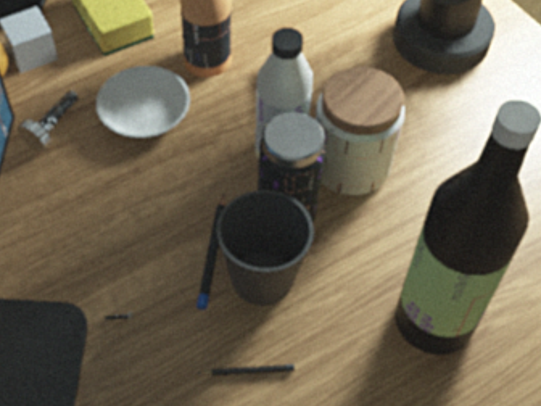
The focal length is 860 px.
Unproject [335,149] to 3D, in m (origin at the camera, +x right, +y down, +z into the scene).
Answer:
(0.064, -0.053, 0.862)

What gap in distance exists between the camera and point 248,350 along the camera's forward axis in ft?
2.679

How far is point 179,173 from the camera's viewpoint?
0.930 metres

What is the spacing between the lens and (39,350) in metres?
0.797

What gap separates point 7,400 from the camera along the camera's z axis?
76.8 cm

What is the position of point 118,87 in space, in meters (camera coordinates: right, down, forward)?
(-0.175, -0.132, 0.982)

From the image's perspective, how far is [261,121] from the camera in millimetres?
885

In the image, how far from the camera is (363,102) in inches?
33.26

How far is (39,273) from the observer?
2.804 feet

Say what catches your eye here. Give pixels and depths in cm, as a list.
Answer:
- block [28, 39]: 97.2 cm
- jar [292, 158]: 78.4 cm

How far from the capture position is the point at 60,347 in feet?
2.624
